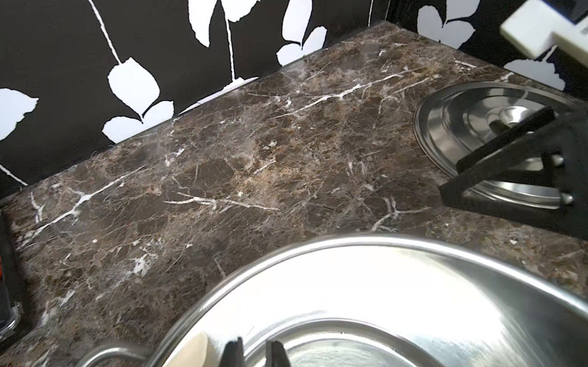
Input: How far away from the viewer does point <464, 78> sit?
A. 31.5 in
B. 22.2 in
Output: B
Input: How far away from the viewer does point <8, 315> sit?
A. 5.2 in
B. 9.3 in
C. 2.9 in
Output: B
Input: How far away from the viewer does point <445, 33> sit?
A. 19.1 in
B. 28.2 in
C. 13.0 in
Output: B
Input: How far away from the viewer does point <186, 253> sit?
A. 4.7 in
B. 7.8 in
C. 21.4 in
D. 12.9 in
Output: D
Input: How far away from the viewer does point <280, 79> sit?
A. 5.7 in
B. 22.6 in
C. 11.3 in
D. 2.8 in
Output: B
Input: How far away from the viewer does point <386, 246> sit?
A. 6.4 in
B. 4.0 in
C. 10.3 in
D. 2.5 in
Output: A
